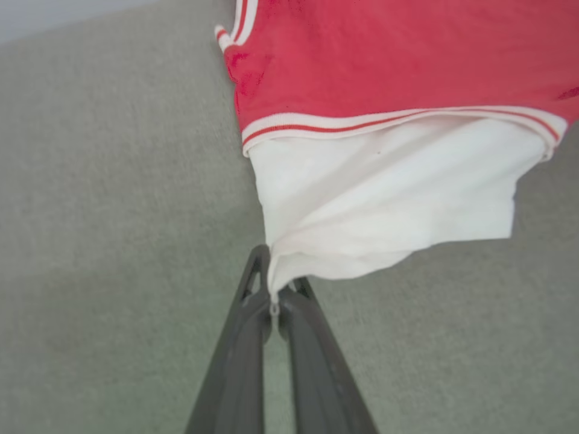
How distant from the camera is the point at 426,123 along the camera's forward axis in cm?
16.7

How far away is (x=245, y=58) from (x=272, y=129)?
59mm

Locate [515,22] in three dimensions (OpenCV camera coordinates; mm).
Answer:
(158, -136, 202)

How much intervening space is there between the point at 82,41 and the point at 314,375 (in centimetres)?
29.9

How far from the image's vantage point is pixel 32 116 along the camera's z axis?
8.02 inches

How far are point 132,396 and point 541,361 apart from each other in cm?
22.4

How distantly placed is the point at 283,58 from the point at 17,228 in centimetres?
20.3

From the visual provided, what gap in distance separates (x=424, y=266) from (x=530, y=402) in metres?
0.092

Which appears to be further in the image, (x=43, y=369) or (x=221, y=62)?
(x=221, y=62)

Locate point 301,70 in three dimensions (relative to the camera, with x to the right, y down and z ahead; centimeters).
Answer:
(0.7, -9.3, 18.5)

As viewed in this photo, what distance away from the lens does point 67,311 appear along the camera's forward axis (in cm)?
16.2

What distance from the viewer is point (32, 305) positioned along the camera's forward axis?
0.162m

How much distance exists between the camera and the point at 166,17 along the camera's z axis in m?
0.233

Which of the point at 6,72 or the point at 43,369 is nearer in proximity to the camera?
the point at 43,369

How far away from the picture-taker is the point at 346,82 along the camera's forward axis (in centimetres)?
18.3

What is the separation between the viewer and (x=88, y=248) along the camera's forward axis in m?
0.172

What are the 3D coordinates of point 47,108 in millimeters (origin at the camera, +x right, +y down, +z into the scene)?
(-181, -82, 205)

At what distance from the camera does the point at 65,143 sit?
0.195 metres

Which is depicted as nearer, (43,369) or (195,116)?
(43,369)

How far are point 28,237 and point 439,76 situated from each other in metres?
0.277

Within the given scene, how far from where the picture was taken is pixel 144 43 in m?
0.224
